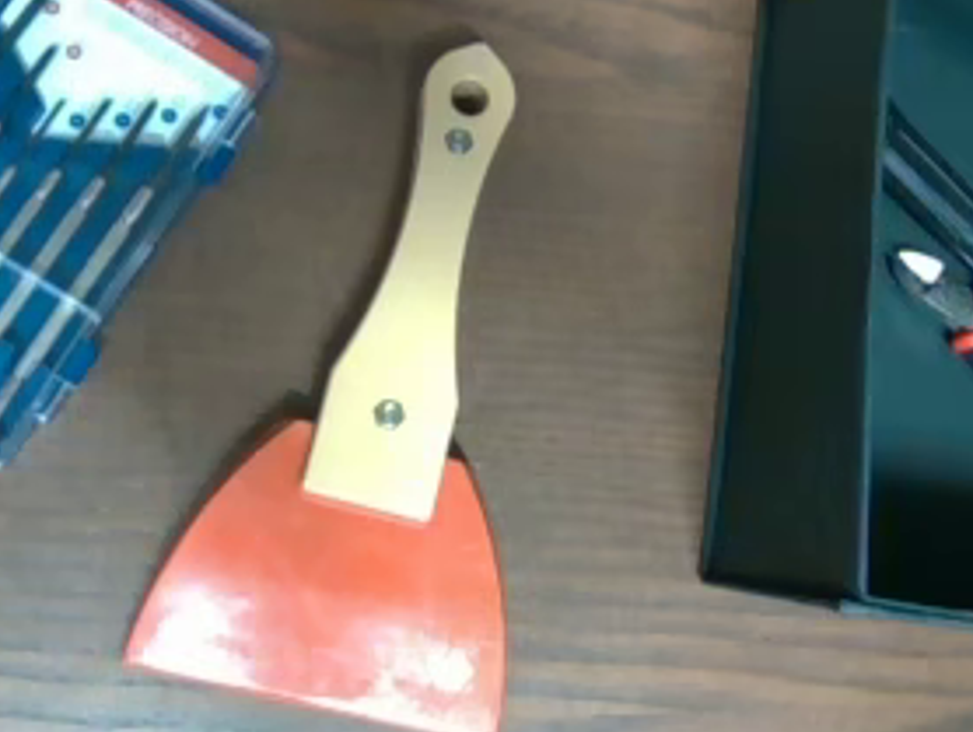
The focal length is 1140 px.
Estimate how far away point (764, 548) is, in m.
0.286
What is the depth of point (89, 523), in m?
0.288
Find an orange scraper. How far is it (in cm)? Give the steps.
Pixel: (327, 590)
Endpoints: (309, 706), (456, 50)
Size in the image = sqrt((456 - 309)^2 + (706 - 50)^2) = 672 px
Real size: about 17.6 cm
Depth = focal length * real size / size in the image = 1140 * 17.6 / 672 = 29.9 cm
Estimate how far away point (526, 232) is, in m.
0.321
